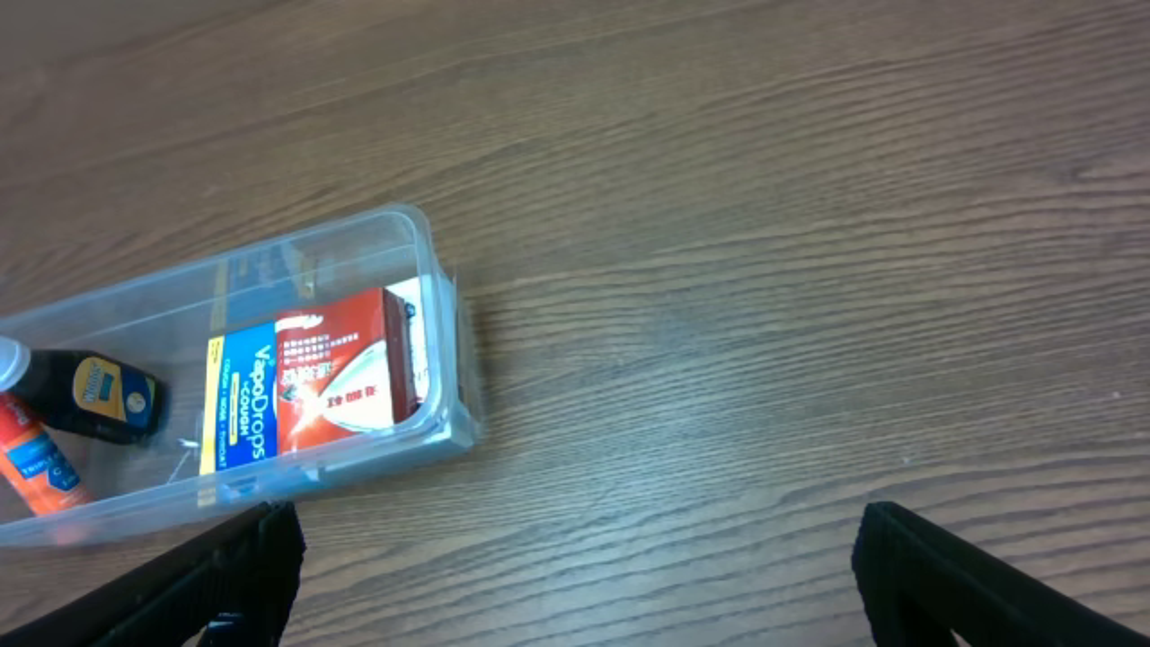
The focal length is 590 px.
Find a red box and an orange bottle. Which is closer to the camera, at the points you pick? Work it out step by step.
Red box: at (345, 389), depth ≈ 31.9 cm
Orange bottle: at (38, 469), depth ≈ 35.8 cm
Compare the depths: 31.9 < 35.8
Answer: red box
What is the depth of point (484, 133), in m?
0.468
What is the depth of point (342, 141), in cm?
49.5
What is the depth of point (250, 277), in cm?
35.6
